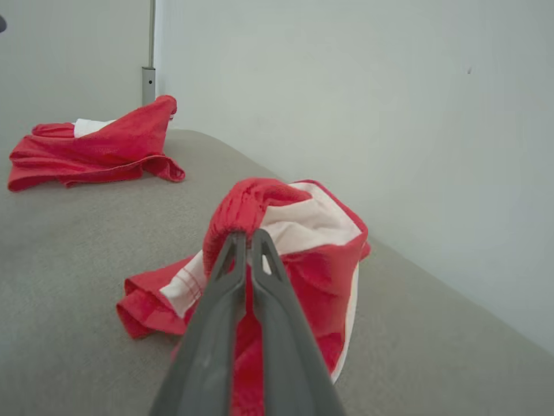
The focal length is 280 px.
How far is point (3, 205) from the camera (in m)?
0.31
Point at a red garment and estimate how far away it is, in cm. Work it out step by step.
Location: (107, 156)
Edge pixels: (14, 147), (163, 139)
Apparent size = √((163 - 14)² + (147 - 139)²) = 149 px
Real size ≈ 19.1 cm
Distance from the camera = focal length · real size / apparent size = 280 · 19.1 / 149 = 35.9 cm
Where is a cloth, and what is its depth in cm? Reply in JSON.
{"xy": [325, 266], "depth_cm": 13.2}
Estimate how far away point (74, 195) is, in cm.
33.1
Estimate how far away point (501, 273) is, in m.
0.43
